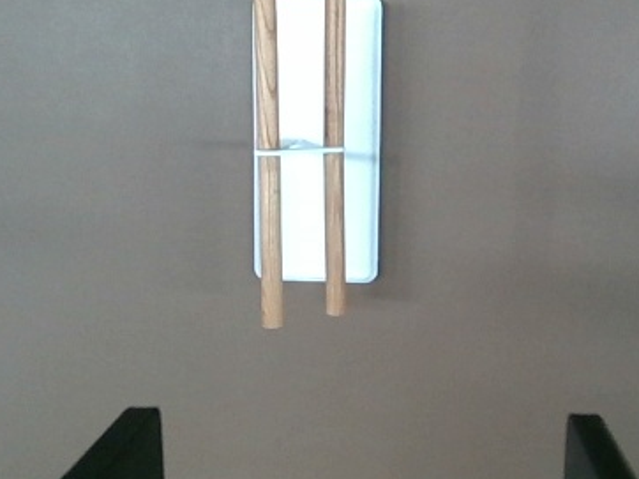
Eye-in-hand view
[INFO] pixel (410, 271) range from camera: 0.60 metres
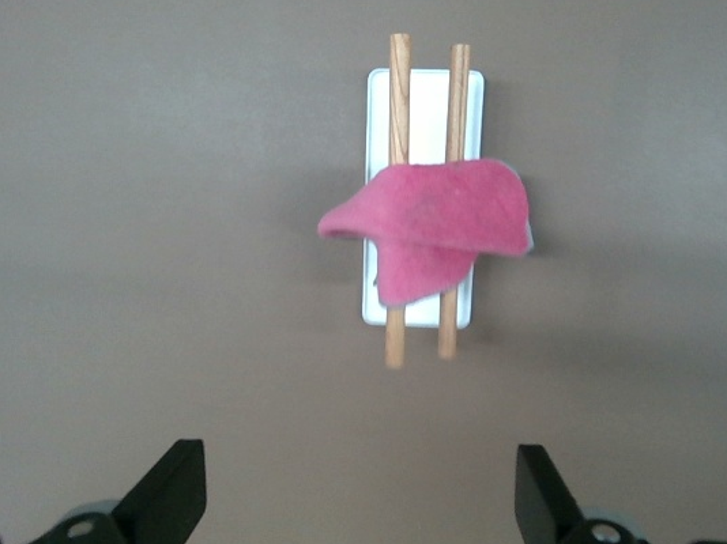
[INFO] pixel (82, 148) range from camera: 0.54 metres
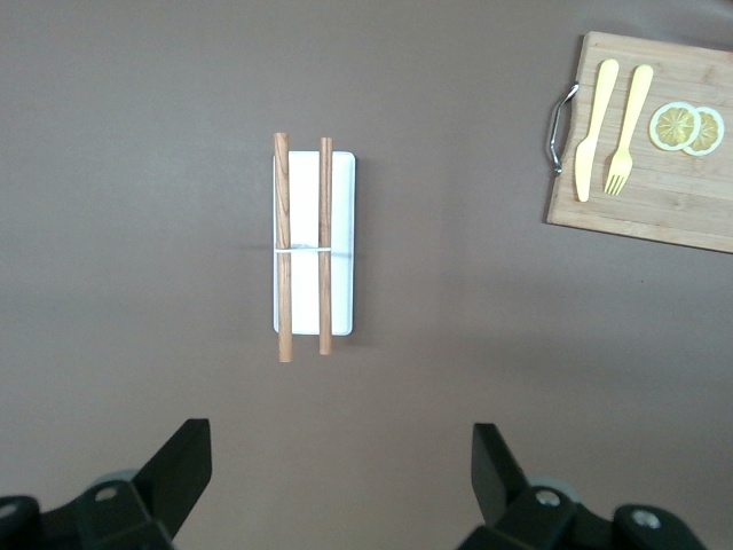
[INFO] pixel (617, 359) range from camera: 0.61 metres
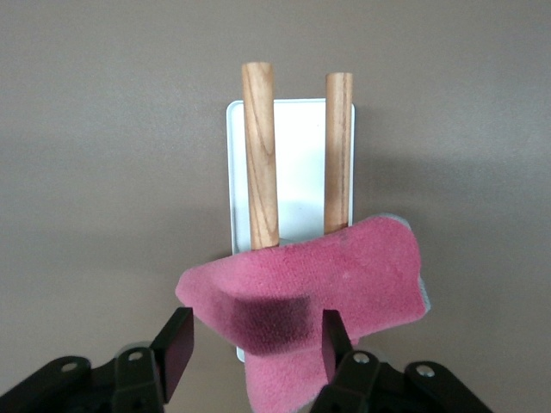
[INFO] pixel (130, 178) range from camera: 0.30 metres
